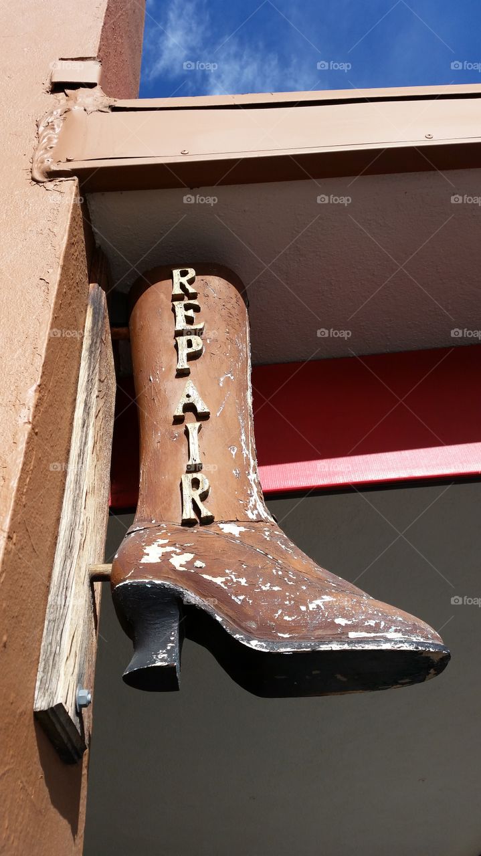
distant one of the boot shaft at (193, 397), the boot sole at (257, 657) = the boot shaft
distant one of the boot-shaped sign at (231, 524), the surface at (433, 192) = the surface at (433, 192)
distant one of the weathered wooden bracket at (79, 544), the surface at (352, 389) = the surface at (352, 389)
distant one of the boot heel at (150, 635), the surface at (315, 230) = the surface at (315, 230)
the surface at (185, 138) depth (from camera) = 77.3 in
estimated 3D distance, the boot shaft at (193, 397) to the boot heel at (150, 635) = 17.8 in
